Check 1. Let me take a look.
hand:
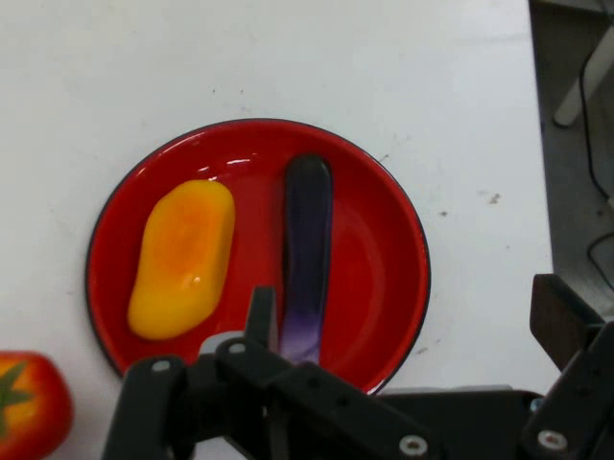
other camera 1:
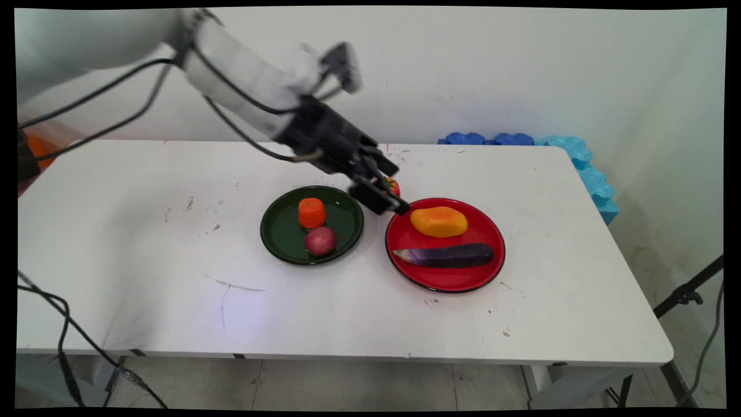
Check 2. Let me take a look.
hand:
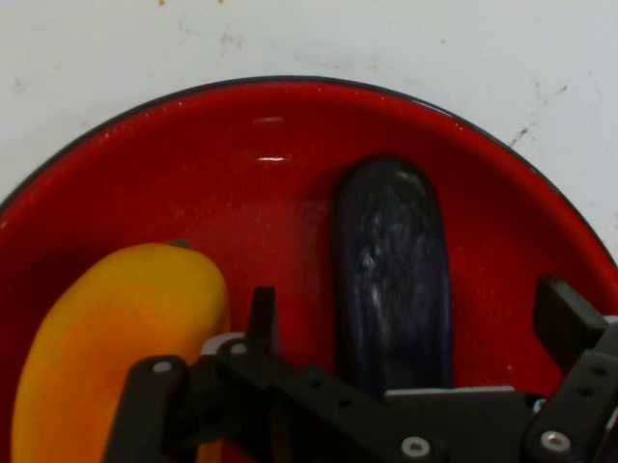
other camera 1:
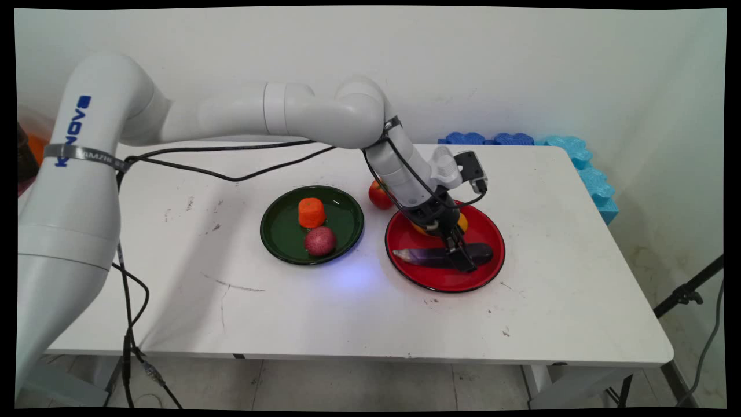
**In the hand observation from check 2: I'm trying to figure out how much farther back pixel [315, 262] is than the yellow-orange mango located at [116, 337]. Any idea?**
About 2.5 inches.

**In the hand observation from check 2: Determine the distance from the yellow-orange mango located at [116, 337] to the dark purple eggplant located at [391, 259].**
Around 3.5 inches.

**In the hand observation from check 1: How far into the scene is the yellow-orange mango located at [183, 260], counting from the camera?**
Maybe 15.5 inches.

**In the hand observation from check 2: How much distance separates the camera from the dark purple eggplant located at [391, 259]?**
It's 7.7 inches away.

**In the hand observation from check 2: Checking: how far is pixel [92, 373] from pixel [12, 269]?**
I get 2.5 inches.

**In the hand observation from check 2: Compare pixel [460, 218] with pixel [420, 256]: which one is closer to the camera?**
Pixel [420, 256] is closest.

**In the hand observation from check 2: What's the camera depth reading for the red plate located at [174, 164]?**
Maybe 9.0 inches.

